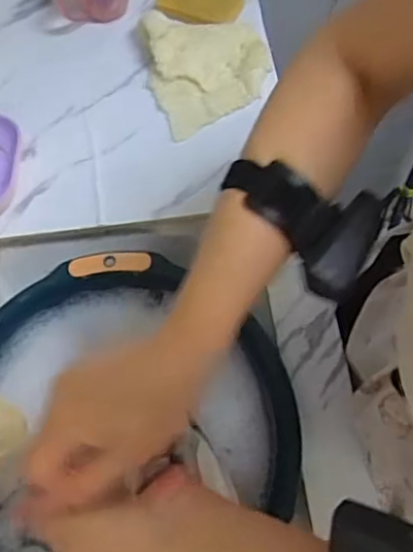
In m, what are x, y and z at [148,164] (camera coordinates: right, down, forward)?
(-0.067, -0.129, 0.725)

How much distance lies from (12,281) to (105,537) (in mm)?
421

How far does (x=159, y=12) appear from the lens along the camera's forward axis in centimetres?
78.6

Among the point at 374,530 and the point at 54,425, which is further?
the point at 54,425

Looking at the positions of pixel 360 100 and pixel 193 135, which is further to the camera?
pixel 193 135

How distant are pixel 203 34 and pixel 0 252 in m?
0.365

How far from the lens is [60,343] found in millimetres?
669

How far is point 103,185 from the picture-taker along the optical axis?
2.333ft

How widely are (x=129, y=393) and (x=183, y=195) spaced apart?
1.221 ft

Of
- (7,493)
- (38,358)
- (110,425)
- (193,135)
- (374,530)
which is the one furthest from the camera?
(193,135)

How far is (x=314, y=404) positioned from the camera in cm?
60.4

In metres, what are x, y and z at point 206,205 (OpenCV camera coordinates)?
(0.000, -0.079, 0.704)

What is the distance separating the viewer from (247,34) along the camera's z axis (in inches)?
30.58

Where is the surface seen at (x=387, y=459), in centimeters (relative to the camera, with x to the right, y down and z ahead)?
(14.2, 14.2, 53.2)

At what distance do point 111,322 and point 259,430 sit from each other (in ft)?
0.610

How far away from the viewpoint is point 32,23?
2.711ft

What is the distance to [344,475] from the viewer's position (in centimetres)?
57.9

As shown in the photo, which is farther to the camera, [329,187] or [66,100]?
[66,100]

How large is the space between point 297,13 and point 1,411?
0.660 metres

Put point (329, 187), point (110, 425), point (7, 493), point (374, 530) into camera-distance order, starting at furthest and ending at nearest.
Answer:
1. point (7, 493)
2. point (329, 187)
3. point (110, 425)
4. point (374, 530)

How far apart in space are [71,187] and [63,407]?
381 millimetres

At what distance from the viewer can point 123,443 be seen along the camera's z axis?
14.80 inches

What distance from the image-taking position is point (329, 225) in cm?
40.1
